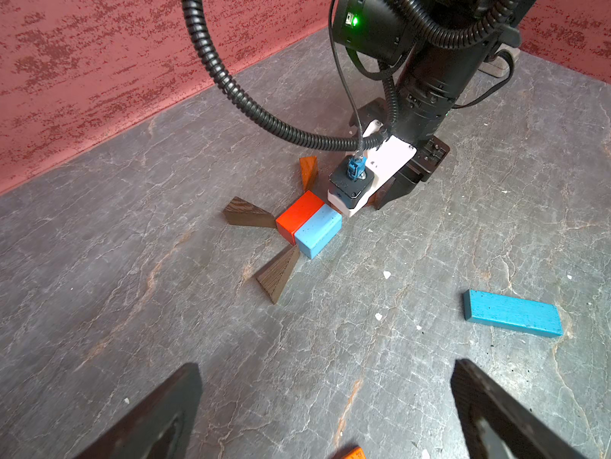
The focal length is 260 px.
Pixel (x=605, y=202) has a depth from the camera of 32 centimeters.
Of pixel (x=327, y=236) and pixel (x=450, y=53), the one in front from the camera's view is pixel (x=450, y=53).
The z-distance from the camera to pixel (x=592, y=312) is 26 centimeters.
